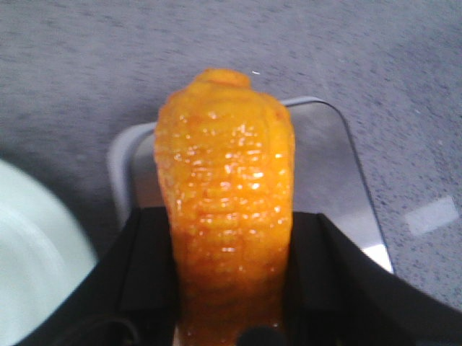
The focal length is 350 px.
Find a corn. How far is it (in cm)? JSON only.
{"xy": [224, 144], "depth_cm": 9.0}
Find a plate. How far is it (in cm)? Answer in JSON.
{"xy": [47, 254], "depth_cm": 17.4}
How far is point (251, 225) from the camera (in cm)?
9.2
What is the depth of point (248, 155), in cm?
9.2
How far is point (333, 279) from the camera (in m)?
0.086
